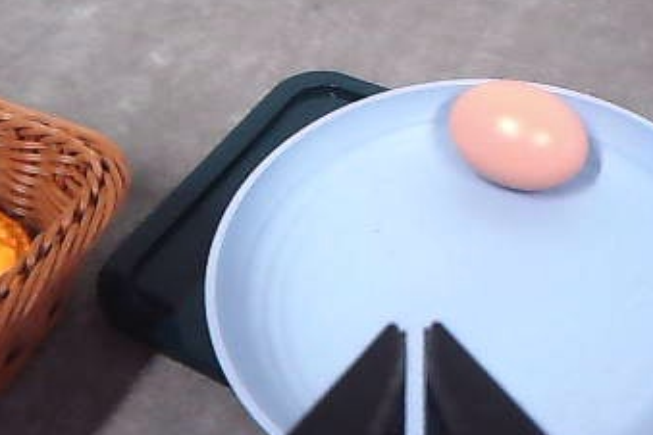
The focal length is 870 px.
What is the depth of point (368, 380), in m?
0.103
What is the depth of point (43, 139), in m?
0.322
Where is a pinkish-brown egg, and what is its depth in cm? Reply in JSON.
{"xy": [517, 131], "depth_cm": 34.1}
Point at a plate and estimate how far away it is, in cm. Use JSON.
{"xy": [611, 295], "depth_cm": 32.6}
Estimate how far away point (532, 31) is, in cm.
46.6
